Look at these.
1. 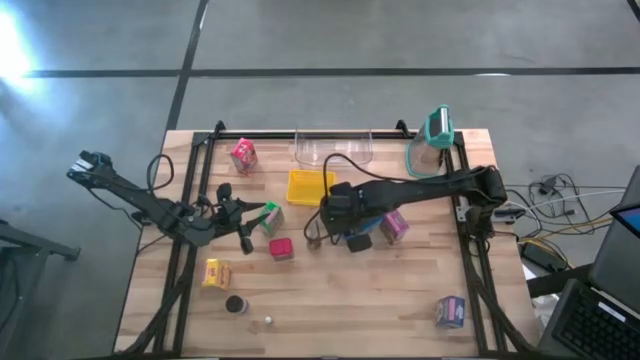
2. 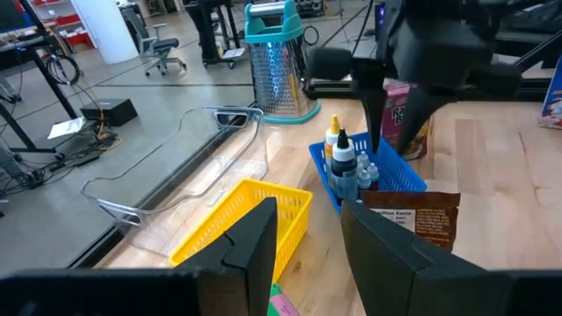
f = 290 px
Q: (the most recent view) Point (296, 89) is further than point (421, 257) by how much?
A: about 559 millimetres
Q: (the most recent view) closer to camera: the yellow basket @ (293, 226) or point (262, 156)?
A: the yellow basket @ (293, 226)
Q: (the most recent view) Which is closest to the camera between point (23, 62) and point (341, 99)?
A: point (341, 99)
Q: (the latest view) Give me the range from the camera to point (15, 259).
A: about 1613 millimetres
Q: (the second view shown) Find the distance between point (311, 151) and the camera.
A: about 449 millimetres
